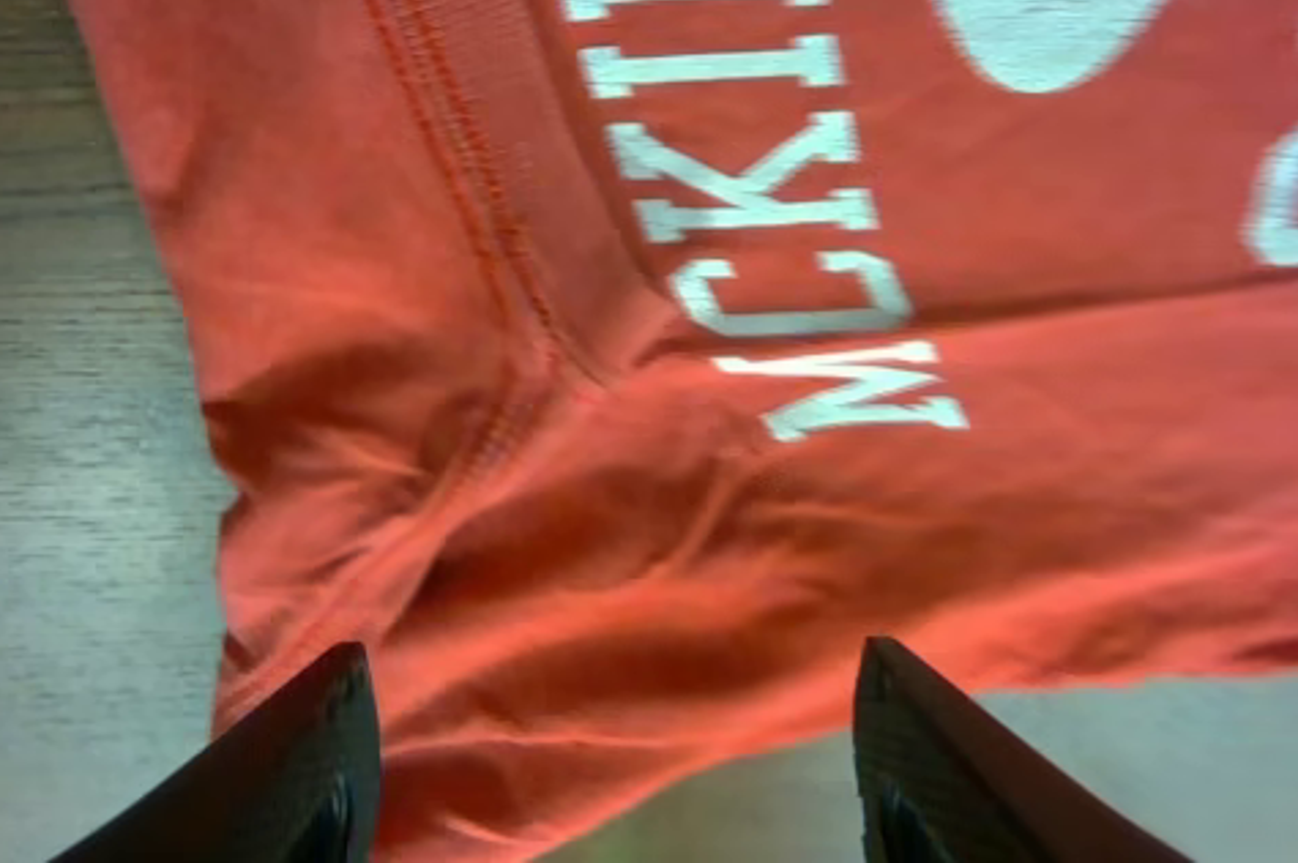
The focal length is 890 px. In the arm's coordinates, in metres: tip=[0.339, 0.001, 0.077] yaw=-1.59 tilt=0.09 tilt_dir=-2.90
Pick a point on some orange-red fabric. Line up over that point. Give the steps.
Orange-red fabric: pixel (1151, 476)
Going straight down, the gripper lands at: (609, 321)
Gap right in the image ≈ 0.121 m
Gap up in the image ≈ -0.042 m
Image right, in the arm's axes = (cos(yaw), sin(yaw)) = (cos(-1.59), sin(-1.59)) = (-0.019, -1.000)
Image up, in the arm's axes = (-sin(yaw), cos(yaw)) = (1.000, -0.019)
Move = gap right · image right + gap up · image up = 0.121 · (-0.019, -1.000) + (-0.042) · (1.000, -0.019) = (-0.044, -0.120) m
New position = tip + move = (0.339, 0.001) + (-0.044, -0.120) = (0.295, -0.119) m
Distance to move = √((-0.044)² + (-0.120)²) = 0.128 m
Already lined up (within 0.02 m)? 0.128 ≥ 0.02, so no
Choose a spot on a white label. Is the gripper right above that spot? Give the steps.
White label: pixel (848, 408)
Going straight down, the gripper lands at: (609, 321)
Gap right in the image ≈ 0.049 m
Gap up in the image ≈ -0.022 m
Image right, in the arm's axes = (cos(yaw), sin(yaw)) = (cos(-1.59), sin(-1.59)) = (-0.019, -1.000)
Image up, in the arm's axes = (-sin(yaw), cos(yaw)) = (1.000, -0.019)
Move = gap right · image right + gap up · image up = 0.049 · (-0.019, -1.000) + (-0.022) · (1.000, -0.019) = (-0.023, -0.049) m
New position = tip + move = (0.339, 0.001) + (-0.023, -0.049) = (0.316, -0.048) m
Distance to move = √((-0.023)² + (-0.049)²) = 0.054 m
Lined up (within 0.02 m)? 0.054 ≥ 0.02, so no
